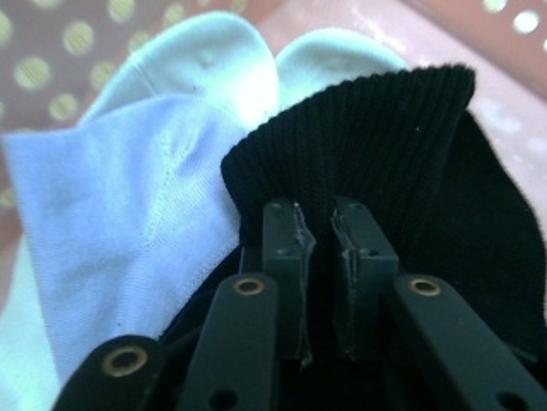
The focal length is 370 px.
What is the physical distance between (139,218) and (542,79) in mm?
174

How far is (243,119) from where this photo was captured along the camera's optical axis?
0.139m

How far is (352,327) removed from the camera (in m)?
0.078

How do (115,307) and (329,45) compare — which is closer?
(115,307)

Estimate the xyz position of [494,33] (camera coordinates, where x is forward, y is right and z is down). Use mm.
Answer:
(158, 96, -74)

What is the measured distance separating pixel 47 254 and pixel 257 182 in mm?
63

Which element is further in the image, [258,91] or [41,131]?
[258,91]

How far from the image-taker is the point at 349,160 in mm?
112

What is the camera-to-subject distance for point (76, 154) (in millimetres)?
110

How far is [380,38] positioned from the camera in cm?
16.7

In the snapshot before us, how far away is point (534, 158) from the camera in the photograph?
154 mm

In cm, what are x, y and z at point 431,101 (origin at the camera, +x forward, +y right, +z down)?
(11.0, 4.7, -3.1)

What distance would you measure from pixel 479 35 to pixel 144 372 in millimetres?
184

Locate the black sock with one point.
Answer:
(431, 172)

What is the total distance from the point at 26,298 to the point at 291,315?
97 mm

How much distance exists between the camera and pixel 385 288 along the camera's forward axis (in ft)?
0.249

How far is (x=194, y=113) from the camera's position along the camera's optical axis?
13.2cm
